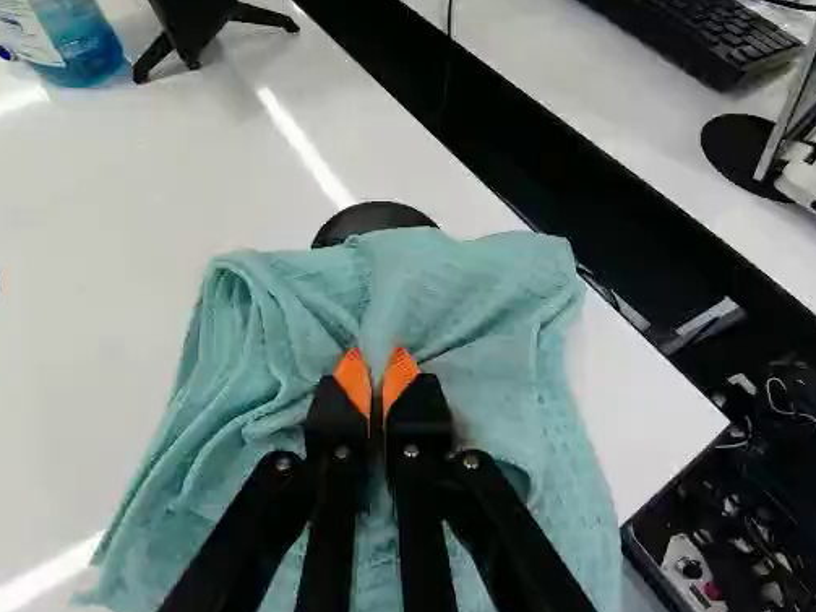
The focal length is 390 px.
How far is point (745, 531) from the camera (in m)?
0.686
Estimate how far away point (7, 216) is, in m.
0.266
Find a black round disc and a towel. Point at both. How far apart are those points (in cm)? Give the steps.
Black round disc: at (373, 223), depth ≈ 25.9 cm
Towel: at (279, 333), depth ≈ 20.5 cm
Gap across the image ≈ 8.5 cm
Depth gap = 25.9 - 20.5 = 5.4 cm
Distance = √(gap across the image² + depth gap²) = √(8.5² + 5.4²) = 10.1 cm
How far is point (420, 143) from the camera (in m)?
0.296
